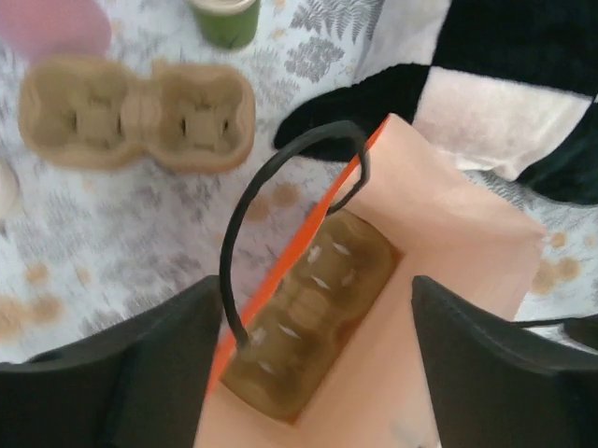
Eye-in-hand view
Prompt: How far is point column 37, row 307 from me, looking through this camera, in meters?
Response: 0.433 m

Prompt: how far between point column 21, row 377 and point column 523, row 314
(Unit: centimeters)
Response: 53.5 cm

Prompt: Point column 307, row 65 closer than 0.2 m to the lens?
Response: No

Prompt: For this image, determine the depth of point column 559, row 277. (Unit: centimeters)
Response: 48.6 cm

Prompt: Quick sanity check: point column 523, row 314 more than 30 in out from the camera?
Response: No

